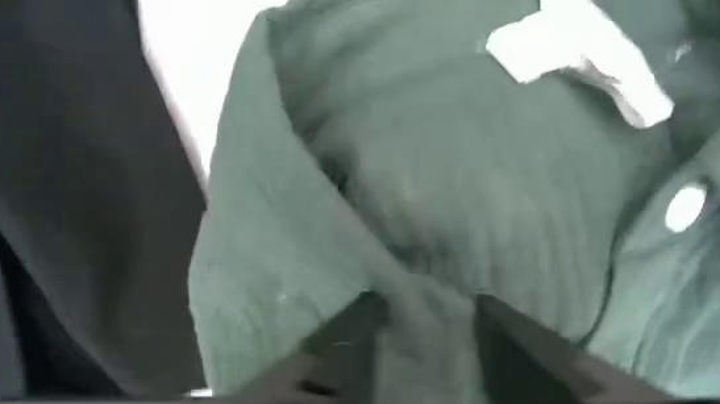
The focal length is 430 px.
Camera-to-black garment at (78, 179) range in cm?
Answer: 19.3 cm
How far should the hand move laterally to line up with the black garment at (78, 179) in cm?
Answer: 15.0 cm left
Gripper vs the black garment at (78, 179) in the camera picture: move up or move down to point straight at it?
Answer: Up
